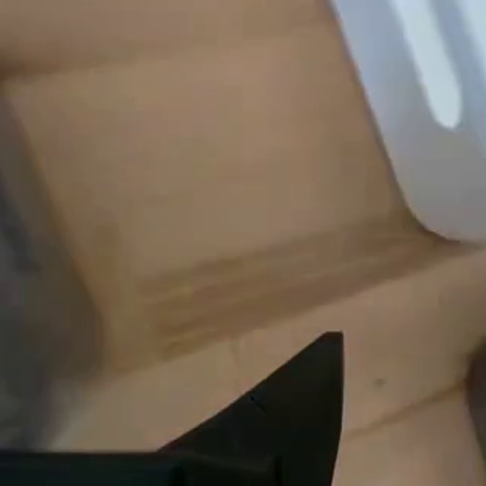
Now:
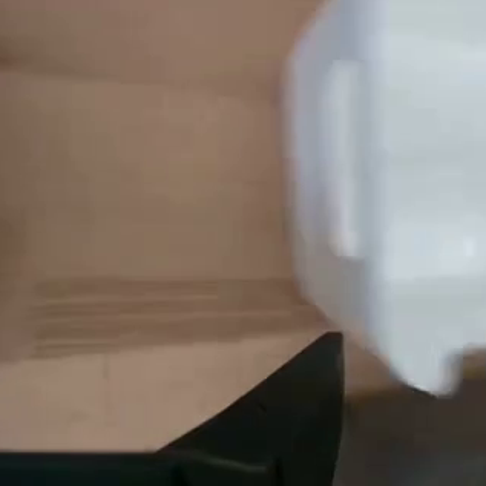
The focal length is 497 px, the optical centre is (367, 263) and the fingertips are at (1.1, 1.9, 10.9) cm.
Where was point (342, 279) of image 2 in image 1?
[455, 153]
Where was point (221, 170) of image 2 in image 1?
[292, 115]
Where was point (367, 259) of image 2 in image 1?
[477, 110]
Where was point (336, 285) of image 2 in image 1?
[450, 167]
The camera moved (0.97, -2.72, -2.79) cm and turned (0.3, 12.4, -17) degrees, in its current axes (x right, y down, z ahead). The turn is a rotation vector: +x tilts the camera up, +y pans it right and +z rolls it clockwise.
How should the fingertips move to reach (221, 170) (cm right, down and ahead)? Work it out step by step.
Match in image 1: (292, 115)
Lens distortion: small
With the camera's turn undone = (292, 115) rotated by (-0.3, -12.4, 17) degrees = (228, 78)
Disparity in y = 78 - 170 = -92 px
Pixels from centre = 78 - 263 = -185 px
Depth = (focal length · move down - pixels from centre · move ahead) / disparity = (497 · (-2.72) - (-185) · (-2.79)) / (-92) = (-1351.84 - 516.15) / (-92) = -1867.99 / (-92) = 20.3 cm
Right of the camera = (x - centre x) · depth / focal length = (221 - 367) · 20.3 / 497 = -6.0 cm
Down from the camera = (y - centre y) · depth / focal length = (170 - 263) · 20.3 / 497 = -3.8 cm
Offset = (right, down, depth) - fingertips = (-6.0, -3.8, 20.3) - (1.1, 1.9, 10.9) = (-7.1, -5.7, 9.4) cm
If I closed now, would that point be between the fingertips? no
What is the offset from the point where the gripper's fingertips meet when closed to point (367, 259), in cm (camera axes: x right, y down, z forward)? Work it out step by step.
Match in image 1: (477, 110)
Lens distortion: small
With the camera's turn undone = (477, 110) rotated by (-0.3, -12.4, 17) degrees = (407, 140)
Disparity in y = 140 - 259 = -119 px
Pixels from centre = 140 - 263 = -123 px
Depth = (focal length · move down - pixels from centre · move ahead) / disparity = (497 · (-2.72) - (-123) · (-2.79)) / (-119) = (-1351.84 - 343.17) / (-119) = -1695.01 / (-119) = 14.2 cm
Right of the camera = (x - centre x) · depth / focal length = (367 - 367) · 14.2 / 497 = 0.0 cm
Down from the camera = (y - centre y) · depth / focal length = (259 - 263) · 14.2 / 497 = -0.1 cm
Offset = (right, down, depth) - fingertips = (0.0, -0.1, 14.2) - (1.1, 1.9, 10.9) = (-1.1, -2.0, 3.3) cm
If I closed now, would that point be between the fingertips? no
